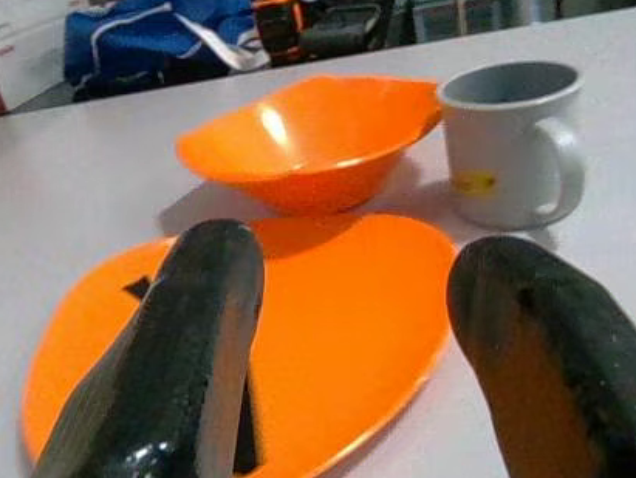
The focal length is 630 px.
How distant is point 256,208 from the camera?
1.480ft

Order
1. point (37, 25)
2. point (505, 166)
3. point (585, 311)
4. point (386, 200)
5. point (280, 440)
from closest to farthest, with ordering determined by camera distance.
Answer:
point (585, 311) → point (280, 440) → point (505, 166) → point (386, 200) → point (37, 25)

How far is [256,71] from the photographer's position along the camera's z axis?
33.77 inches

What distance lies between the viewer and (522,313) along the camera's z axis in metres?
0.077

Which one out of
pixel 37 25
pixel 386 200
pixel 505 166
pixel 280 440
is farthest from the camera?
pixel 37 25

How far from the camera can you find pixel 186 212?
470mm

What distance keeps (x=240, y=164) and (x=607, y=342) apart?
1.334 ft

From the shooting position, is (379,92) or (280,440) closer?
(280,440)

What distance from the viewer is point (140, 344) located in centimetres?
6.6

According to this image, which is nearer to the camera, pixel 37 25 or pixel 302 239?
pixel 302 239

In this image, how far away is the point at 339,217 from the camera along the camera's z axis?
0.400m

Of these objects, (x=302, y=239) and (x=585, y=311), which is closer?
(x=585, y=311)

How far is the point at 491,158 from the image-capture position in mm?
340

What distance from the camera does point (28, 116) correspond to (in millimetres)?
876

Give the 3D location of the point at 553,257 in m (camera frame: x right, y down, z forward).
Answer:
(0.032, 0.002, 0.086)

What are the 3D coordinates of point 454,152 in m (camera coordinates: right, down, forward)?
(0.079, -0.051, 0.362)

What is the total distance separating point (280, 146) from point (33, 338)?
8.76 inches

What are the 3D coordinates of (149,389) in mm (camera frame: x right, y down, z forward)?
(-16, 14, 61)

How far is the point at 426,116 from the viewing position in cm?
42.6

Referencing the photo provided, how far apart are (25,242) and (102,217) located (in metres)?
0.063

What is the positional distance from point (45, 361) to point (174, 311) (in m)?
0.291

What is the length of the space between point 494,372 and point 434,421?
0.555 ft

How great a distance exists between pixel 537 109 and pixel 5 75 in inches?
34.12
